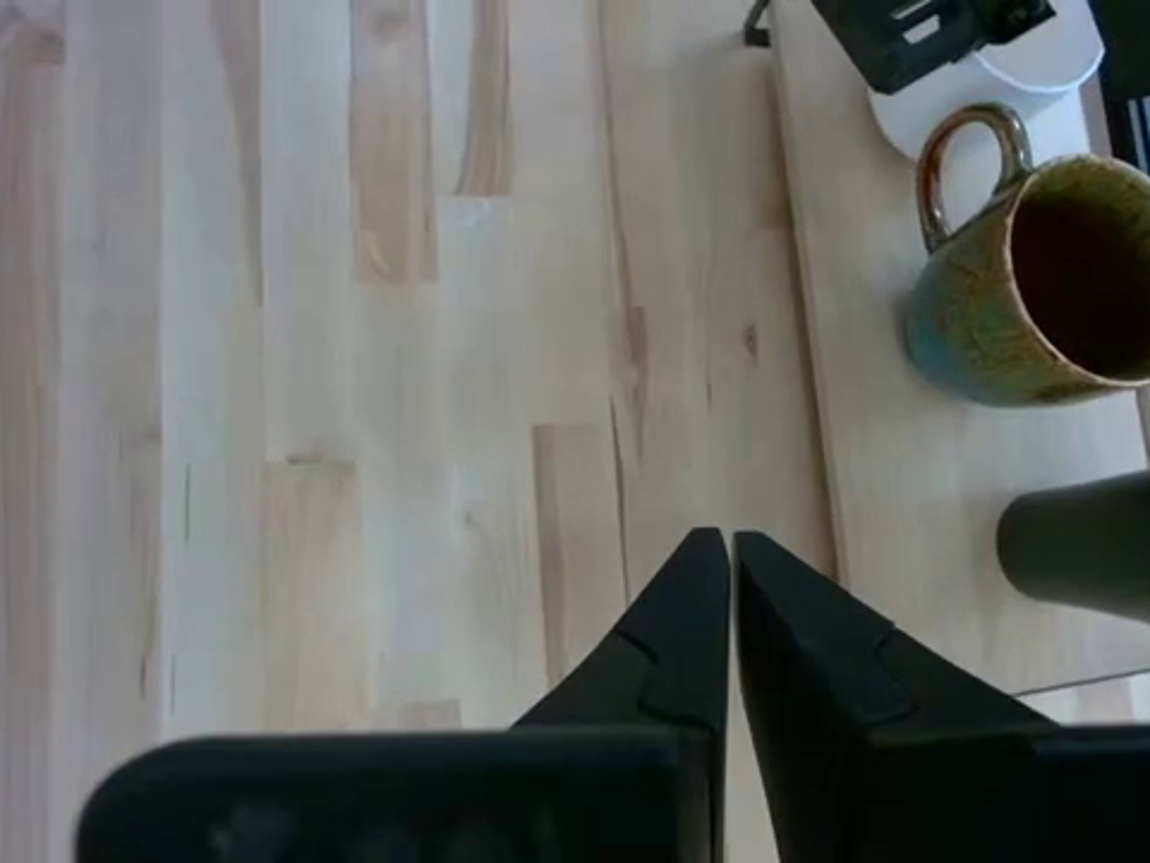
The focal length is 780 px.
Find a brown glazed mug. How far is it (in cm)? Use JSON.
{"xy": [1055, 308], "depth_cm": 39.1}
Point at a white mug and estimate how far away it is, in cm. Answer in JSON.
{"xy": [1024, 73], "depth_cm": 36.8}
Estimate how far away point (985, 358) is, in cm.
35.1
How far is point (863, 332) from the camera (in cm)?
42.5
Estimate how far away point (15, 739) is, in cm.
34.6
